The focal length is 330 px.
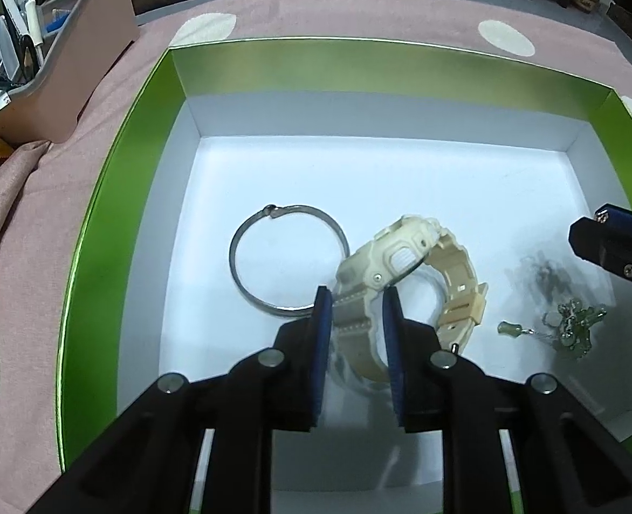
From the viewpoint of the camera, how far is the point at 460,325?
0.433 ft

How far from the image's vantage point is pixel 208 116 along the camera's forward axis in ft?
0.590

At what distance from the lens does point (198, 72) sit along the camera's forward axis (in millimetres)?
148

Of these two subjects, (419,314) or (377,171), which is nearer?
(419,314)

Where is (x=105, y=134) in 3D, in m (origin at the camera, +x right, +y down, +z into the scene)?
(-0.167, -0.086, 0.207)

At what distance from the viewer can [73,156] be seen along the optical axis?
0.201 m

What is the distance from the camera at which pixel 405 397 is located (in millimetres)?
72

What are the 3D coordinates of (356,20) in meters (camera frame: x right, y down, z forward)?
(0.033, -0.222, 0.255)

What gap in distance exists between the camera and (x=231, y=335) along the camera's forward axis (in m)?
0.154

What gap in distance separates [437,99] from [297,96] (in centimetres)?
7.9

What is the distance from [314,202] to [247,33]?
19.5 centimetres

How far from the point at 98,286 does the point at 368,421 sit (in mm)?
125

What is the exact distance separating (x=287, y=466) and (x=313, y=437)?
0.065 feet

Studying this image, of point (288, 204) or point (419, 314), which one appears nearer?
point (419, 314)

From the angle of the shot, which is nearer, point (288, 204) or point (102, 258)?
point (102, 258)

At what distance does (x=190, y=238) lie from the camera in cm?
17.3

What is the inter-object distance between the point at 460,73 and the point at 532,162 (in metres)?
0.095

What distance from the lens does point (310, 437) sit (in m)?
0.136

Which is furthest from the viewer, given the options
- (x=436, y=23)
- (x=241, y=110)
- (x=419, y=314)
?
(x=436, y=23)

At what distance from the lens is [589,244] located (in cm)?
10.7

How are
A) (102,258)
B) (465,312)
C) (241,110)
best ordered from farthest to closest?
1. (241,110)
2. (465,312)
3. (102,258)

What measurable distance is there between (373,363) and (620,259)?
4.08 inches

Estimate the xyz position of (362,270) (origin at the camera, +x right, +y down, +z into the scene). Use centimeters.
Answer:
(1.5, 0.5, 10.7)
